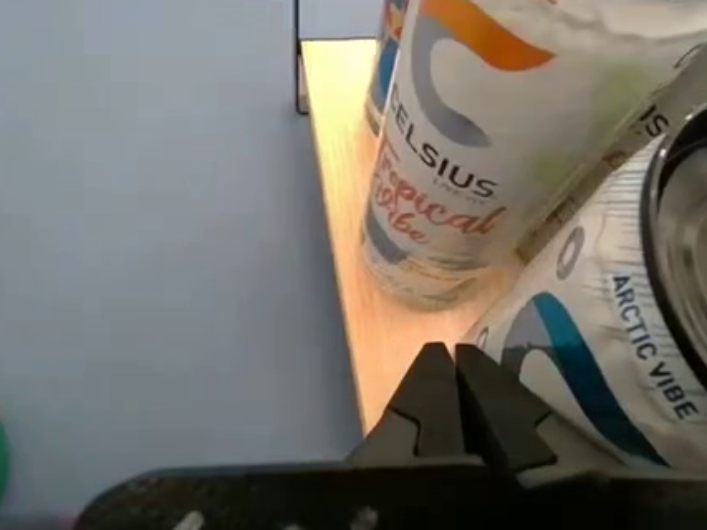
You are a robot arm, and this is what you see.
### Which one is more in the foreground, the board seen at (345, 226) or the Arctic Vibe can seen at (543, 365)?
The Arctic Vibe can.

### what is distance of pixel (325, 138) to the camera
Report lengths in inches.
9.5 in.

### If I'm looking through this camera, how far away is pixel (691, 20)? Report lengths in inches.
3.2 in.

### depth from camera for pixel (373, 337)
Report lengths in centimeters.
21.1 cm.

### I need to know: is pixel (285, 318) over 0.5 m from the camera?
No.

